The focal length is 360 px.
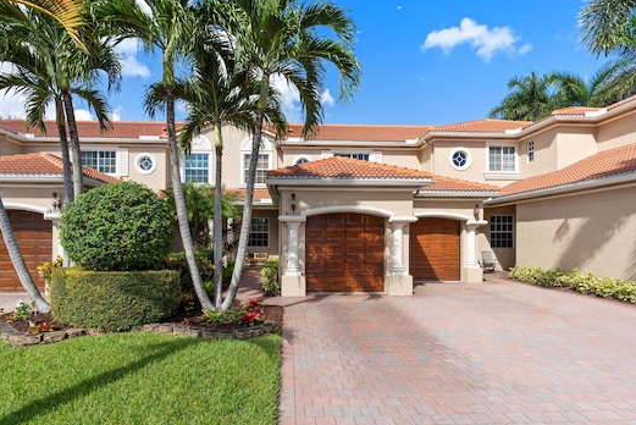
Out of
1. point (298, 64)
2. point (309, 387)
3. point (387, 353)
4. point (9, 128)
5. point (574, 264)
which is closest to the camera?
point (309, 387)

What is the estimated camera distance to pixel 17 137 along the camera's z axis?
18.4 metres

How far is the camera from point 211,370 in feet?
17.0

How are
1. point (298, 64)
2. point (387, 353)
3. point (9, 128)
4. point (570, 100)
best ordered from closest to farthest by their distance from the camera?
point (387, 353) → point (298, 64) → point (9, 128) → point (570, 100)

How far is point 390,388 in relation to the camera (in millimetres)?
5060

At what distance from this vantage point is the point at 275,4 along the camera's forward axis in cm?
693

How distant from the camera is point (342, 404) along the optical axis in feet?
15.0

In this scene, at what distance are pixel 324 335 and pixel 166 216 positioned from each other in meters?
4.25

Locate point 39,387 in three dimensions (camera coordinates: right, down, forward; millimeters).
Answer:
(-3673, 2312, 4530)

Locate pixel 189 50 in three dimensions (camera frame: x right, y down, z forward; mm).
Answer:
(-2434, -3049, 6820)

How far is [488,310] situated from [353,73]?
7168mm

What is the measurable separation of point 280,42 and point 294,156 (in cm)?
1343

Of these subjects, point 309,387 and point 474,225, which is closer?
point 309,387

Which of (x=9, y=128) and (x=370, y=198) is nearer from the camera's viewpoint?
(x=370, y=198)

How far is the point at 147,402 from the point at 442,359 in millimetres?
4699

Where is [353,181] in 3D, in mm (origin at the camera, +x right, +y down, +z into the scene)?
(1095, -962, 11340)

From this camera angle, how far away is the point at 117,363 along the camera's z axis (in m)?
5.37

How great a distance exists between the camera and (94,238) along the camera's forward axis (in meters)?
6.96

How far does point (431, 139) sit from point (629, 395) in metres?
16.2

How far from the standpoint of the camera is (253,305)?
873 centimetres

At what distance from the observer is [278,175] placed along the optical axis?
36.8ft

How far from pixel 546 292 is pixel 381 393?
10452 mm

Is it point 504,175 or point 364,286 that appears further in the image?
point 504,175
